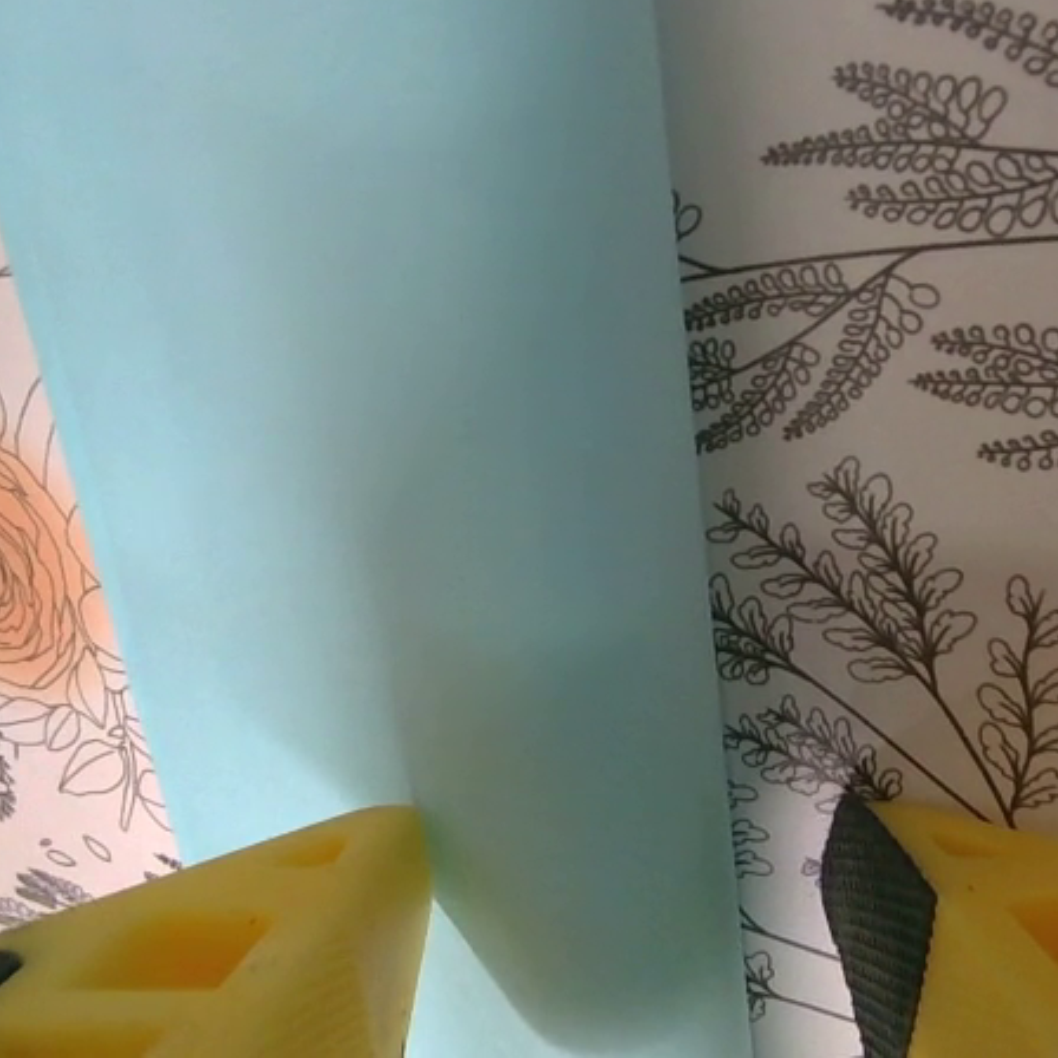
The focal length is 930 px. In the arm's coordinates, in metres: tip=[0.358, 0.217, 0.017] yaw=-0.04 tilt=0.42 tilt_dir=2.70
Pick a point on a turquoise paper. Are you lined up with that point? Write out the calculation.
Turquoise paper: pixel (331, 185)
Going straight down, the gripper lands at: (642, 841)
Offset right in the picture ≈ -0.023 m
Offset up in the picture ≈ 0.063 m
Picture right, in the arm's axes = (cos(yaw), sin(yaw)) = (cos(-0.04), sin(-0.04)) = (0.999, -0.040)
Picture up, in the arm's axes = (-sin(yaw), cos(yaw)) = (0.040, 0.999)
Move = offset right · picture right + offset up · picture up = -0.023 · (0.999, -0.040) + 0.063 · (0.040, 0.999) = (-0.020, 0.064) m
Goal = tip + move = (0.358, 0.217) + (-0.020, 0.064) = (0.338, 0.281) m
Distance to move = √((-0.020)² + 0.064²) = 0.067 m
Lined up (within 0.02 m)? 0.067 ≥ 0.02, so no
